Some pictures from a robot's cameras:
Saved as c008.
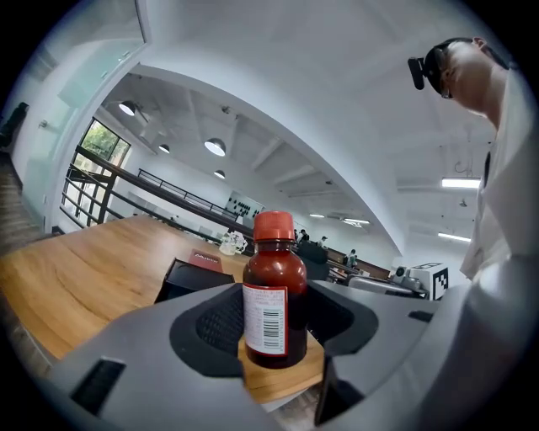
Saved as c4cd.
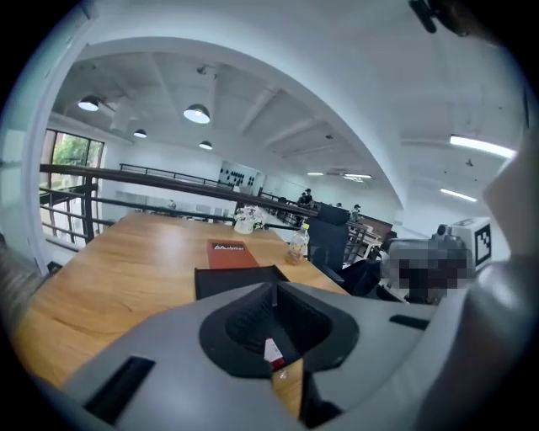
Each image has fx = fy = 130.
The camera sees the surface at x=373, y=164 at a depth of 1.83 meters.
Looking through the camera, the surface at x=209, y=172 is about 5.54 meters away.
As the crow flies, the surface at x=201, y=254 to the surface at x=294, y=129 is 4.72 meters.
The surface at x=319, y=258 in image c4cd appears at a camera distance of 1.06 meters.
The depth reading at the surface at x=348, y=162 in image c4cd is 4.69 meters.
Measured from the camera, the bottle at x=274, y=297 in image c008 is 0.07 meters away.
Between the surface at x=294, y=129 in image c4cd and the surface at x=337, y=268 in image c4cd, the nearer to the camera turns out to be the surface at x=337, y=268 in image c4cd.
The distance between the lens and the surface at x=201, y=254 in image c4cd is 0.46 meters.
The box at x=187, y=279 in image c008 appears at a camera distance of 0.35 meters.
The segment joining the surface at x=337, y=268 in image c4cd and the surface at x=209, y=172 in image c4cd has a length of 6.32 meters.
